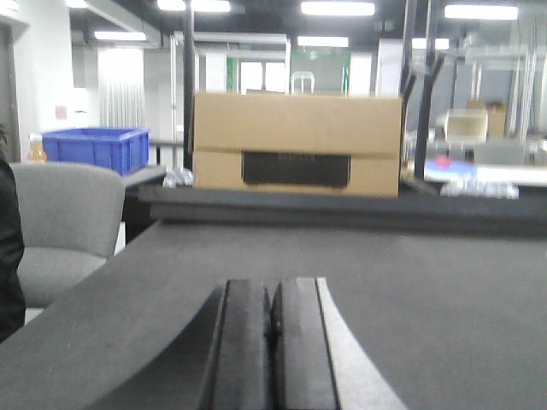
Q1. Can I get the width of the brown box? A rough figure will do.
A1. 22 centimeters.

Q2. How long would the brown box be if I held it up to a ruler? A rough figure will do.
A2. 46 centimeters.

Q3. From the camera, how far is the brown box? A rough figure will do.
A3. 94 centimeters.

